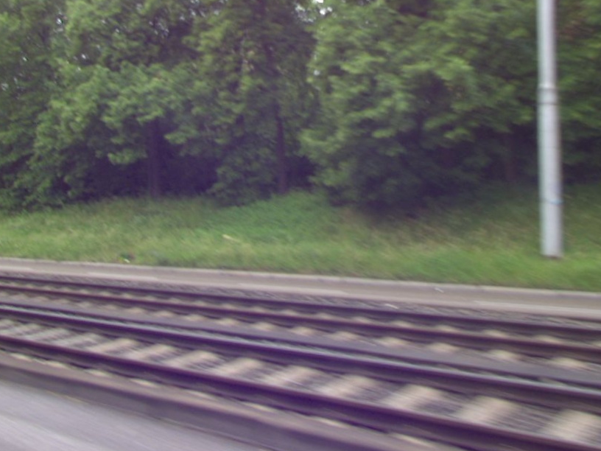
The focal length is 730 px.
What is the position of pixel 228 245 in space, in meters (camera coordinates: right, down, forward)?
(-2.54, 0.69, 25.45)

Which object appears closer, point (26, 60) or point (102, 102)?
point (102, 102)

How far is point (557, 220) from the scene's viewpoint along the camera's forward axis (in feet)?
61.9

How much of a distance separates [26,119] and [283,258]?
64.1 feet

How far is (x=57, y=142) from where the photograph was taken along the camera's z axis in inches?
1295

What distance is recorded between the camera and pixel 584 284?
56.5 ft

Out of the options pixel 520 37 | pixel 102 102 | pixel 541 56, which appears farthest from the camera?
pixel 102 102

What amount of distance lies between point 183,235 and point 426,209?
29.3ft

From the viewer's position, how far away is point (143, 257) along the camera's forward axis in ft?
86.2

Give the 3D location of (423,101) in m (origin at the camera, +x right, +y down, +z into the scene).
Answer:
(3.48, -3.47, 21.46)

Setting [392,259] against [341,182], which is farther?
[341,182]

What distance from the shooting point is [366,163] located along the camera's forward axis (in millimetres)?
22827

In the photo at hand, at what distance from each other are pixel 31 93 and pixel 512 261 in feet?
84.0

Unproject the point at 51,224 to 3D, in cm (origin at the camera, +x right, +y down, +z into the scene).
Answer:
(-1105, -4, 3162)

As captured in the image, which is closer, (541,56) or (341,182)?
(541,56)

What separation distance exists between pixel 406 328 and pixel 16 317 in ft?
18.3

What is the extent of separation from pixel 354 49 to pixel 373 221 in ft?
17.6

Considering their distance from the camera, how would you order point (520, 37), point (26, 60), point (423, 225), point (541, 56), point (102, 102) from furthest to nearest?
point (26, 60) → point (102, 102) → point (423, 225) → point (520, 37) → point (541, 56)

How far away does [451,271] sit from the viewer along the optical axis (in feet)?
62.4

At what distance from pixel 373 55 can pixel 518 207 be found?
237 inches

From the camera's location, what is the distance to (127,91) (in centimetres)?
2881

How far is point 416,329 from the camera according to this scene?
10.5 metres

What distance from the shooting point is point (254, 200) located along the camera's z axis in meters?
28.2
